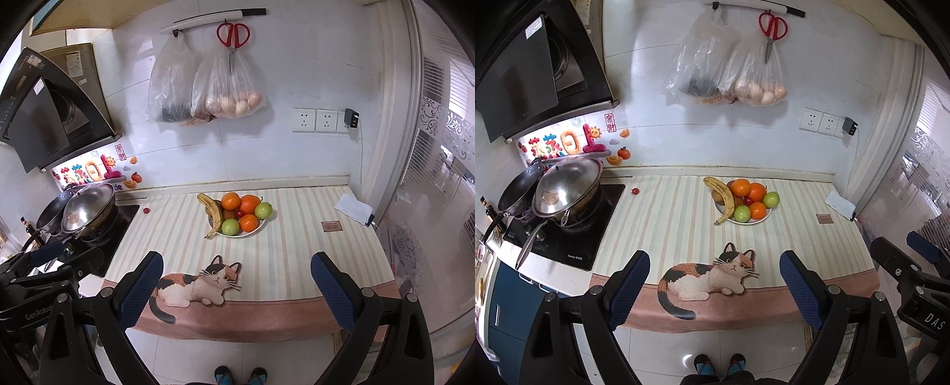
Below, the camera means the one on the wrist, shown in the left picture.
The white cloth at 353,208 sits 60.8 centimetres from the camera.
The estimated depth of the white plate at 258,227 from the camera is 58.7 centimetres.
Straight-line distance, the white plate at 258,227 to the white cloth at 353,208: 39.0 centimetres.
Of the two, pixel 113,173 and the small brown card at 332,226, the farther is pixel 113,173.
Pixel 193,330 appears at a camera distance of 39.9 centimetres.
